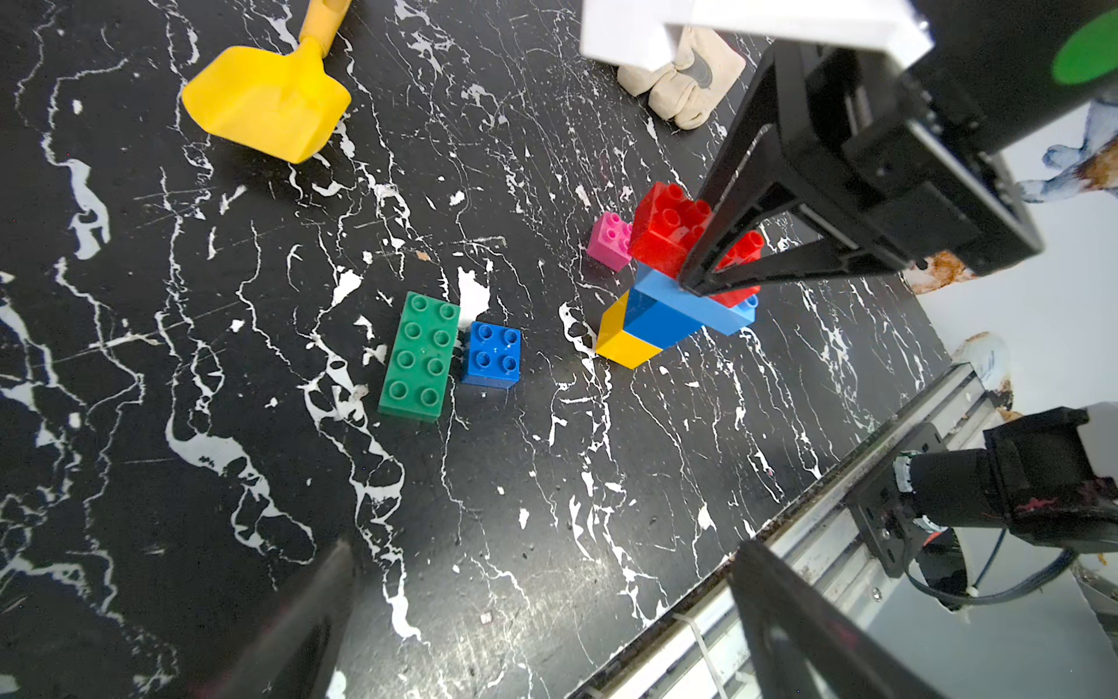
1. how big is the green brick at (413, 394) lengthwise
approximately 6.5 cm
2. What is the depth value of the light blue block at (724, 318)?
approximately 20.6 cm
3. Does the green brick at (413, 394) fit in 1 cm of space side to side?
no
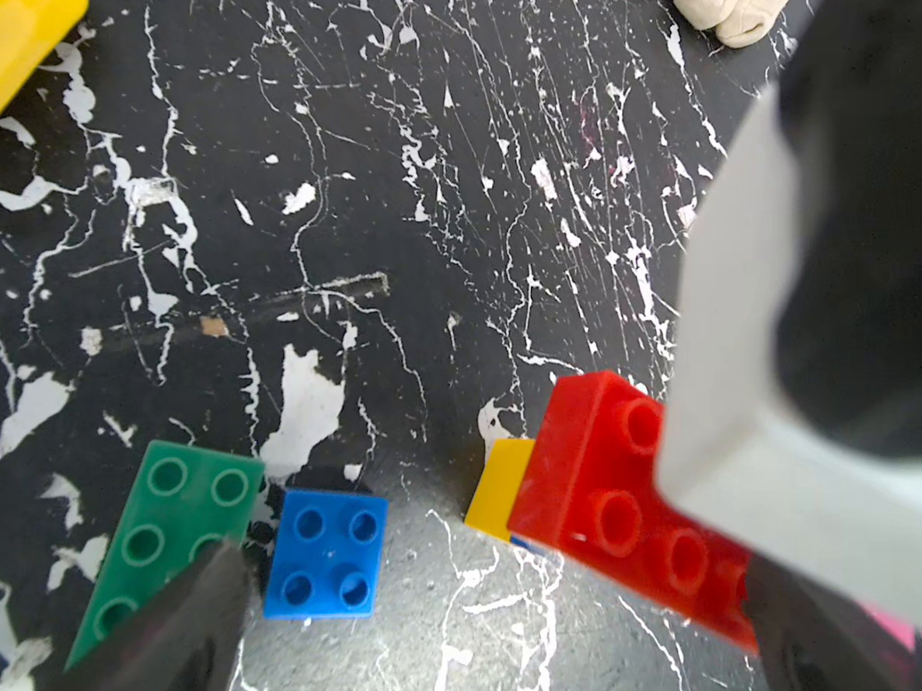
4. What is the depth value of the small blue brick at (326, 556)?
approximately 15.4 cm
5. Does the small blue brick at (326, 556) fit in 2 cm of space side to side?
no
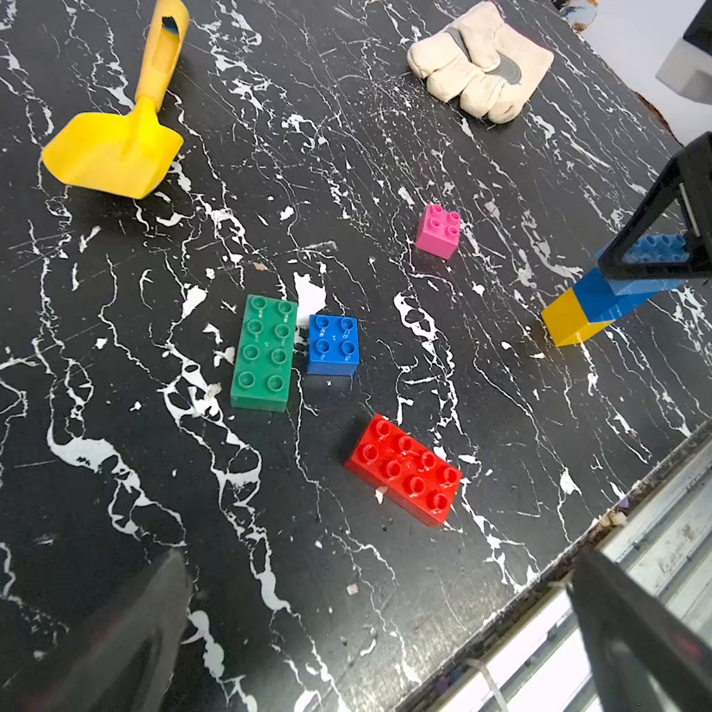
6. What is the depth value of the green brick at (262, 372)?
approximately 22.9 cm
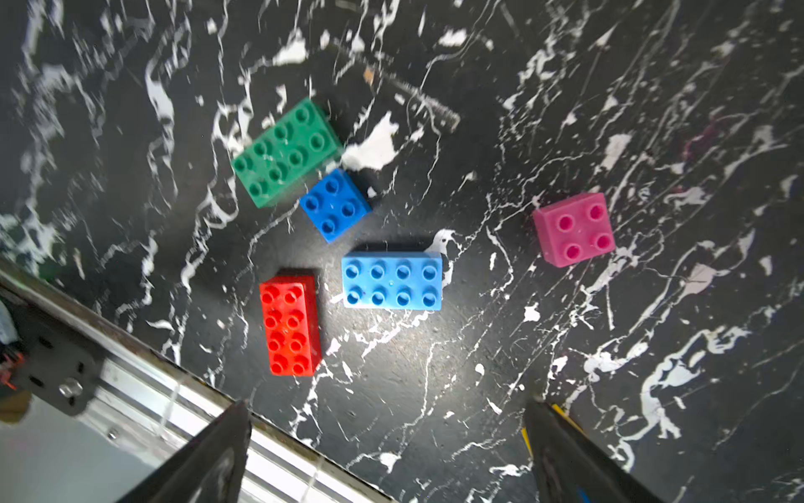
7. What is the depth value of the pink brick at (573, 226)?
approximately 15.6 cm
